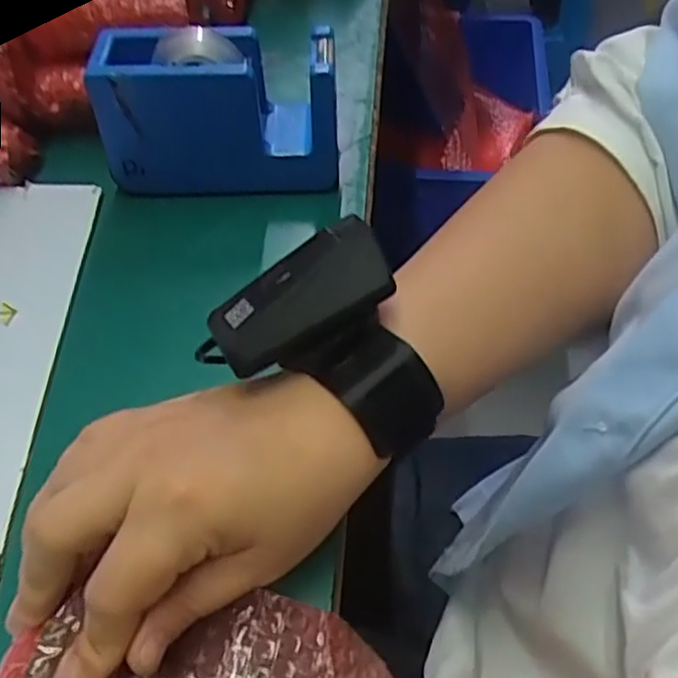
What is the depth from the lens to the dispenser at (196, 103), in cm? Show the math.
Edge pixels: (91, 107), (336, 107)
True size parallel to the image plane: about 14.0 cm
Size in the image = 336 - 91 = 245 px
Focal length: about 690 px
Distance = focal length * true size / size in the image = 690 * 14.0 / 245 = 39.4 cm
